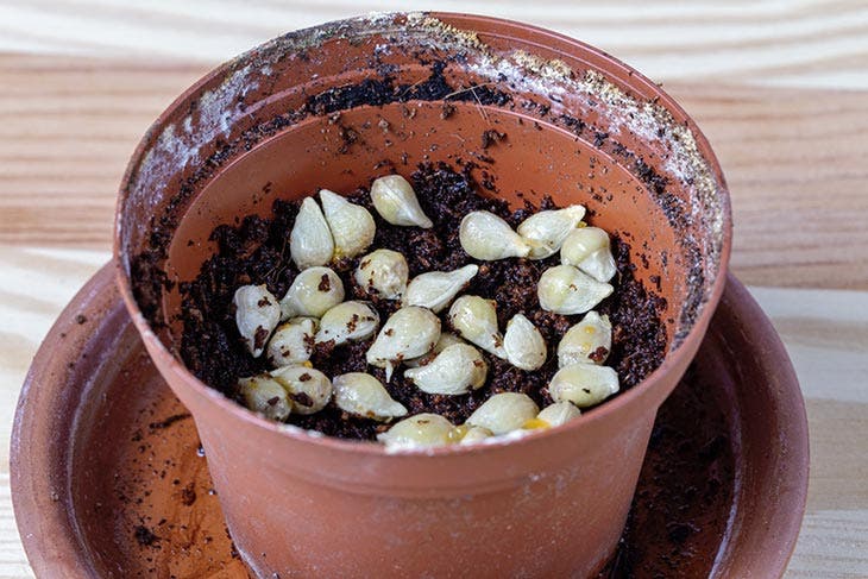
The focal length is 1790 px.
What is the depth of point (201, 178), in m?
0.290
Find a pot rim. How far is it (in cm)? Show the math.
Position in the image: (441, 450)
Edges: (123, 288), (731, 240)
Span in the image = sqrt((731 - 123)^2 + (288 - 240)^2) = 610 px
Real span: about 8.5 cm
Distance from the camera = focal length * real span / span in the image = 1790 * 8.5 / 610 = 24.9 cm
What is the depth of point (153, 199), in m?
0.279
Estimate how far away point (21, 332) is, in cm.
35.1
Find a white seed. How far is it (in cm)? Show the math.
Position in the image: (451, 371)
Edges: (406, 377), (486, 363)
Span in the image = sqrt((486 - 406)^2 + (377 - 363)^2) = 81 px
Real span: about 1.3 cm
Distance from the camera = focal length * real span / span in the image = 1790 * 1.3 / 81 = 28.7 cm
